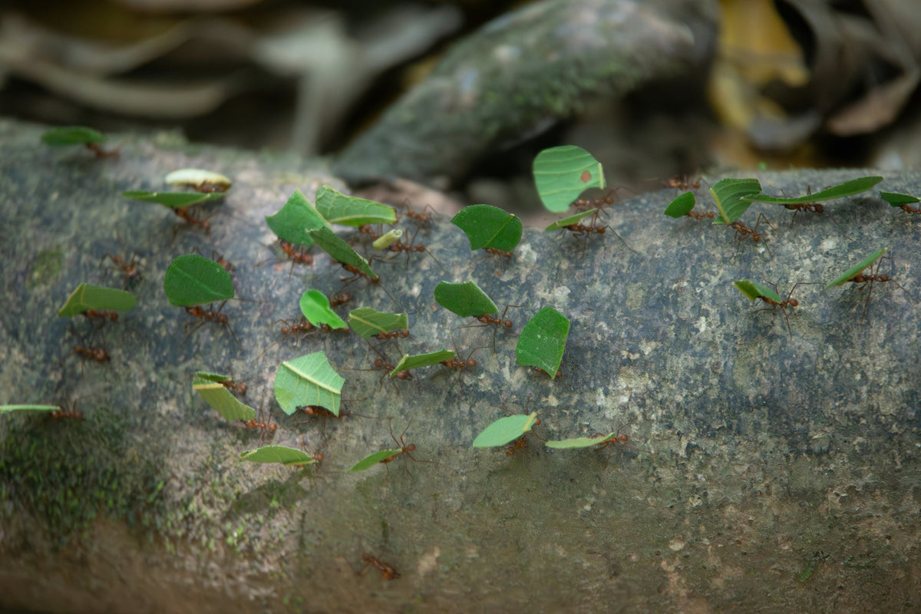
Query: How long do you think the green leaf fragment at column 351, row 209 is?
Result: 0.7 inches.
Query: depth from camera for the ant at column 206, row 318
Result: 6.9 inches.
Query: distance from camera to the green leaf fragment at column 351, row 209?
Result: 6.8 inches.
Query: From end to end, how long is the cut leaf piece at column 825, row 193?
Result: 1.0 inches.
